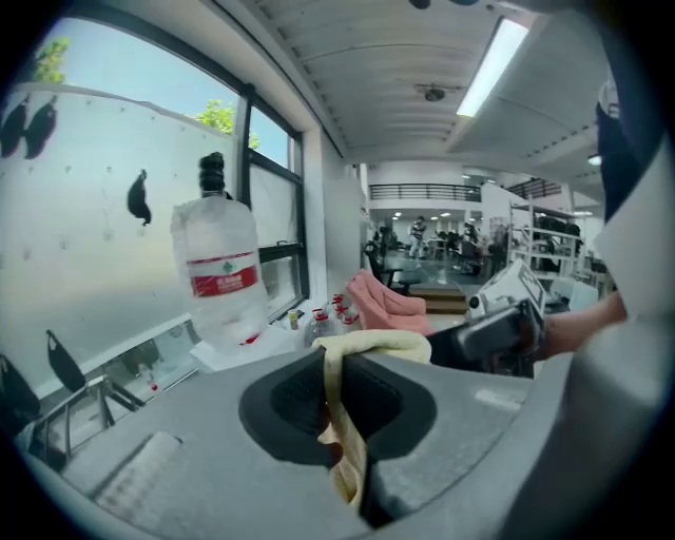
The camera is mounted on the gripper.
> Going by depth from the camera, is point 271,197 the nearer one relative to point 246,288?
no
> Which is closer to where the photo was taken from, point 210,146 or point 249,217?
point 249,217
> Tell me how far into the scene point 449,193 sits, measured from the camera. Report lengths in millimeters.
~5141 mm
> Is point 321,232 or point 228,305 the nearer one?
point 228,305
